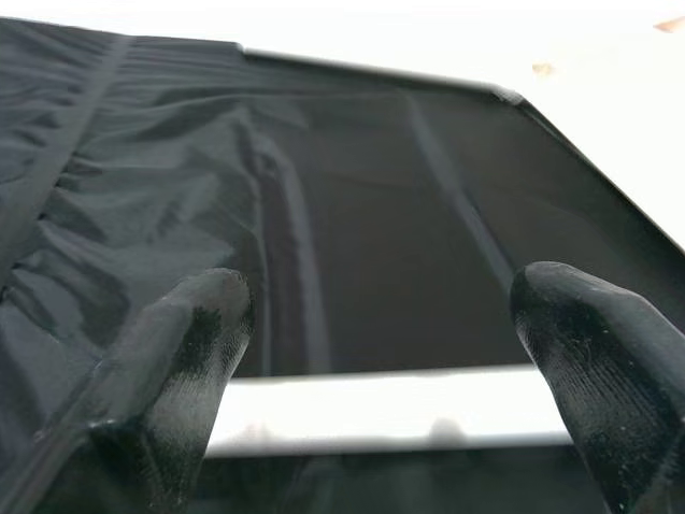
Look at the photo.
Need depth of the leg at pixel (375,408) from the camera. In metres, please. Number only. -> 0.222
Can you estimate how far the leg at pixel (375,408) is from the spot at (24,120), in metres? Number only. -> 0.404
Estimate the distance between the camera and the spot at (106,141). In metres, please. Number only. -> 0.384
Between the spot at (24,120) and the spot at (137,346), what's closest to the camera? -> spot at (137,346)
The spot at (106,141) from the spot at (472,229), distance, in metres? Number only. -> 0.320
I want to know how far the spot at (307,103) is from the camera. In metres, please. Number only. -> 0.481
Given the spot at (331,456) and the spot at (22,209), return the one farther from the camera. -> spot at (22,209)
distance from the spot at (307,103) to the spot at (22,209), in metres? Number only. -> 0.287
